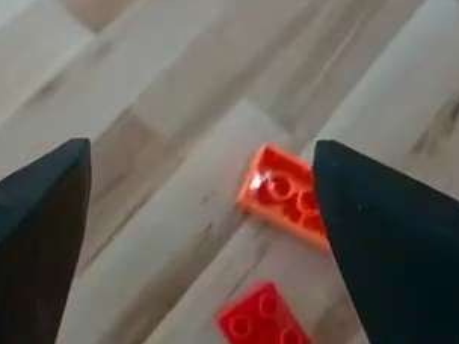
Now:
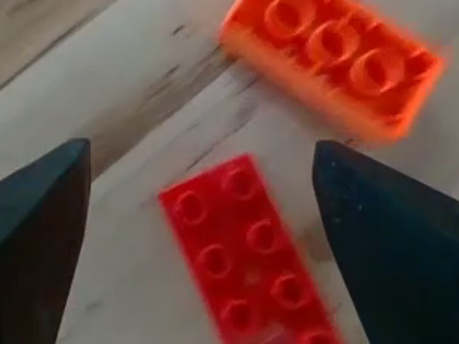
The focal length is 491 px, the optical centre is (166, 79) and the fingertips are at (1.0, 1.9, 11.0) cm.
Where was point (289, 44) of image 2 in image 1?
[283, 203]
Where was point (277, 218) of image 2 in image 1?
[297, 323]
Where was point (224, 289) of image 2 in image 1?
out of view
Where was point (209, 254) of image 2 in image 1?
out of view
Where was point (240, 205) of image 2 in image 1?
[272, 321]
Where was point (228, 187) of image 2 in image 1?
[263, 308]
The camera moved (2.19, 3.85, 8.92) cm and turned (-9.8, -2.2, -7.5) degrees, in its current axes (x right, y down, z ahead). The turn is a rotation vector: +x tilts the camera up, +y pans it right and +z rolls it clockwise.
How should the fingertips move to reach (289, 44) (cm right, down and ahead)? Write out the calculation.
Same point in image 1: (283, 203)
Lens distortion: small
Without the rotation = (283, 203) rotated by (9.8, 2.2, 7.5) degrees = (288, 132)
Disparity in y = 132 − 44 = 88 px
Pixels from centre = 132 − 79 = 53 px
Depth = (focal length × move down − pixels from centre × move ahead) ÷ disparity = (491 × 3.85 − 53 × 8.92) ÷ 88 = (1890.35 − 472.76) ÷ 88 = 1417.59 ÷ 88 = 16.1 cm
Right of the camera = (x − centre x) × depth ÷ focal length = (289 − 166) × 16.1 ÷ 491 = 4.0 cm
Down from the camera = (y − centre y) × depth ÷ focal length = (44 − 79) × 16.1 ÷ 491 = -1.1 cm
Offset = (right, down, depth) − fingertips = (4.0, -1.1, 16.1) − (1.0, 1.9, 11.0) = (3.0, -3.0, 5.1) cm
Between the fingers? no
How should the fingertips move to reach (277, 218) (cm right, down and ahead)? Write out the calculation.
Same point in image 1: (297, 323)
Lens distortion: small, but the parallax is too slight for a reliable depth
Estimated depth ≈ 14.1 cm
Right of the camera = (x − centre x) × depth ÷ focal length = (277 − 166) × 14.1 ÷ 491 = 3.2 cm
Down from the camera = (y − centre y) × depth ÷ focal length = (218 − 79) × 14.1 ÷ 491 = 4.0 cm
Offset = (right, down, depth) − fingertips = (3.2, 4.0, 14.1) − (1.0, 1.9, 11.0) = (2.2, 2.1, 3.1) cm
Between the fingers? no
